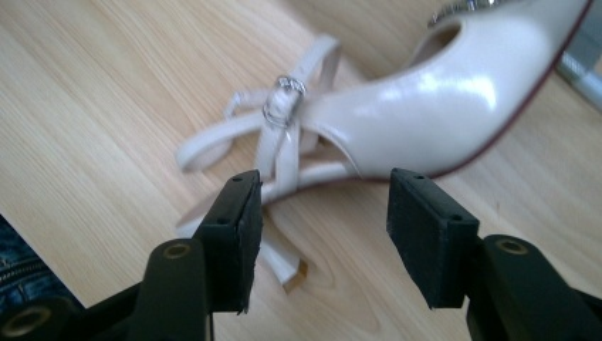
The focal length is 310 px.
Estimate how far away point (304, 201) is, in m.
0.187
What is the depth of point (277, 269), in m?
0.167
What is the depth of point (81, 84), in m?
0.198
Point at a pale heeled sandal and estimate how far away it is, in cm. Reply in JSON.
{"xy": [416, 121], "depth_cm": 11.9}
